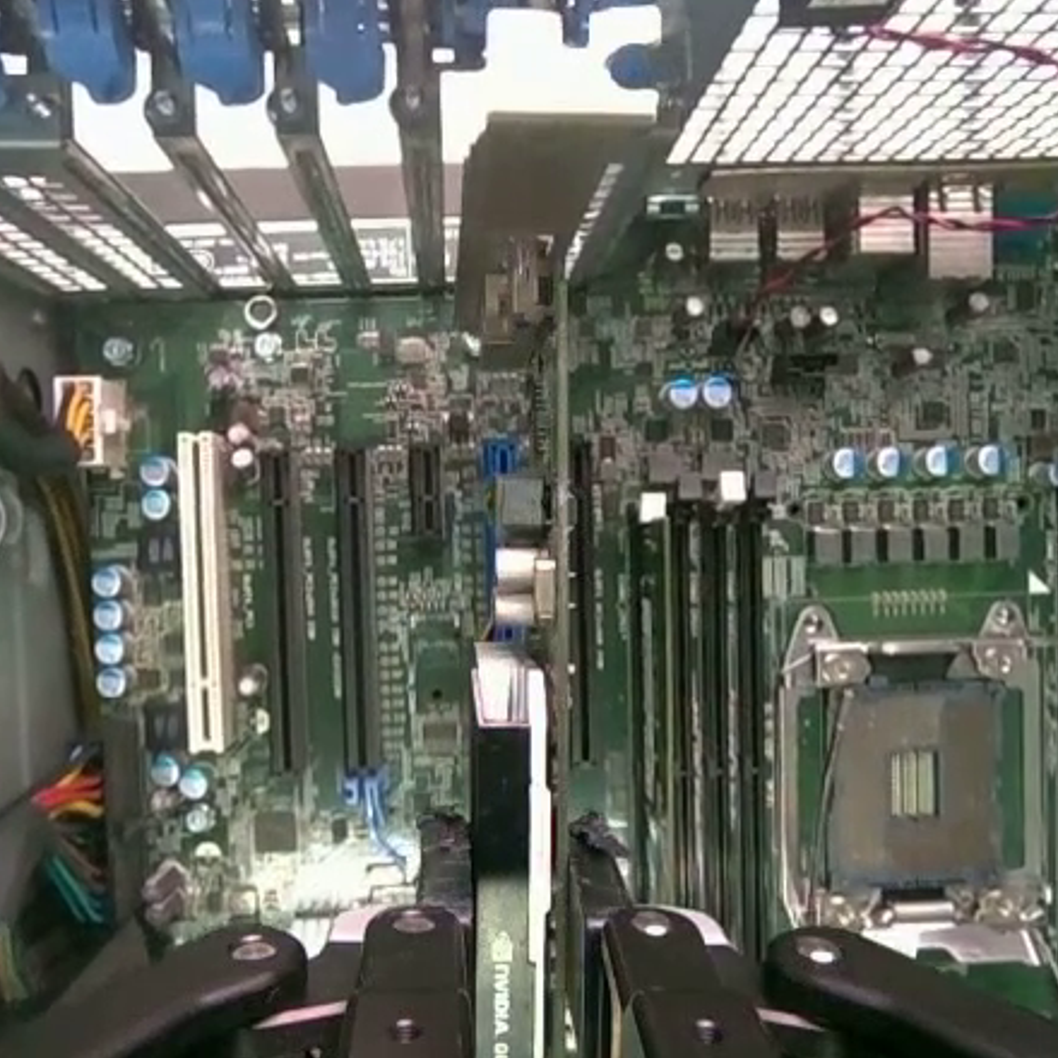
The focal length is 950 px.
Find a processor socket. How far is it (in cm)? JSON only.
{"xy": [914, 785], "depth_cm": 26.9}
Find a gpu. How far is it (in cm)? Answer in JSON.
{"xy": [508, 785], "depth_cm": 13.2}
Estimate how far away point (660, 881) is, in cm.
26.7
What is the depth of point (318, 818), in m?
0.267
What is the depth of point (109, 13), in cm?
14.1
